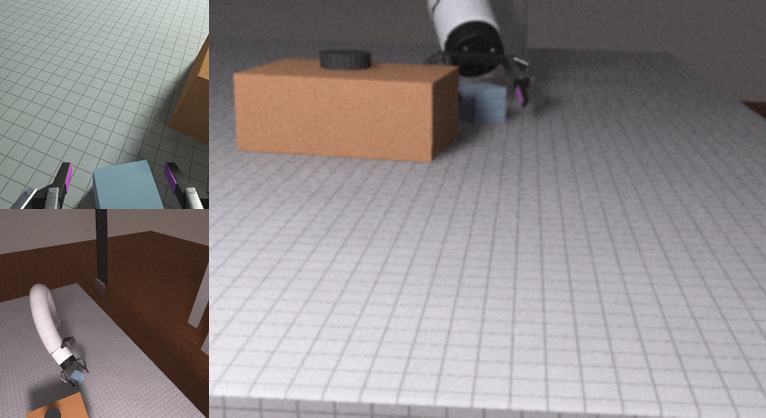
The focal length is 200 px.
Comparing the spot at (204, 8) with the spot at (191, 150), the object at greater depth is the spot at (204, 8).
Measured point to point, the cube near (126, 193) and the spot at (80, 171) are 6 centimeters apart.
The distance from the camera to the spot at (202, 39) exceeds that to the spot at (151, 129) by 11 centimeters.
The depth of the cube near (126, 193) is 13 centimeters.
A straight line from the spot at (191, 150) to the spot at (57, 94) would be 16 centimeters long.
